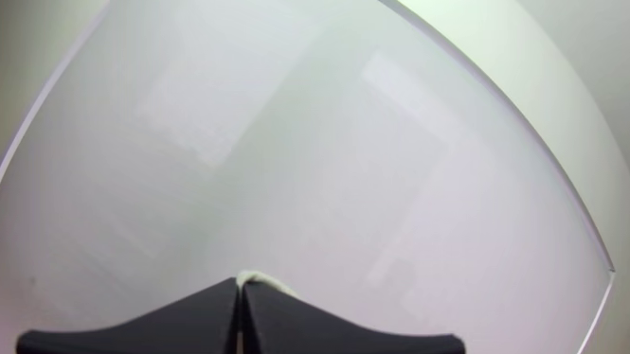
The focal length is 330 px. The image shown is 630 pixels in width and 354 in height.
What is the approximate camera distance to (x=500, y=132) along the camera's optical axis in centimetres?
74.6

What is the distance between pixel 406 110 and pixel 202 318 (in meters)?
0.711

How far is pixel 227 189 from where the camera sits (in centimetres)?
62.8

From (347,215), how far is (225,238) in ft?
0.815

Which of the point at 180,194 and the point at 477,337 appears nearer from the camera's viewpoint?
the point at 180,194

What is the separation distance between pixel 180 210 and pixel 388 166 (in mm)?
441

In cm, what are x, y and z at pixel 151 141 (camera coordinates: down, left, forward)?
(-7.9, 33.4, 61.3)

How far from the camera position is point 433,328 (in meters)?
0.673

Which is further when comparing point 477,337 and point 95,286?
point 477,337

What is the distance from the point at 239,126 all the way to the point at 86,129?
350 millimetres

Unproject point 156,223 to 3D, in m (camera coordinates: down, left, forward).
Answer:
(0.093, 0.316, 0.597)

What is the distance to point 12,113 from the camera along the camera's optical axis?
1.830 feet

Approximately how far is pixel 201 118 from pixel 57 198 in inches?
15.08

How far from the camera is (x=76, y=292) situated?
544mm

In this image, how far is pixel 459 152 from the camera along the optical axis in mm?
719

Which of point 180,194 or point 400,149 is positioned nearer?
point 180,194

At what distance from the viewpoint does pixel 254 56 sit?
2.187ft

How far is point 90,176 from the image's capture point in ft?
1.910

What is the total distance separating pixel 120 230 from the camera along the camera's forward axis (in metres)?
0.582

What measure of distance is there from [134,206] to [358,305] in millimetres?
514

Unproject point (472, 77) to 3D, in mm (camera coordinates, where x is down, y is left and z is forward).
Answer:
(-256, -417, 750)
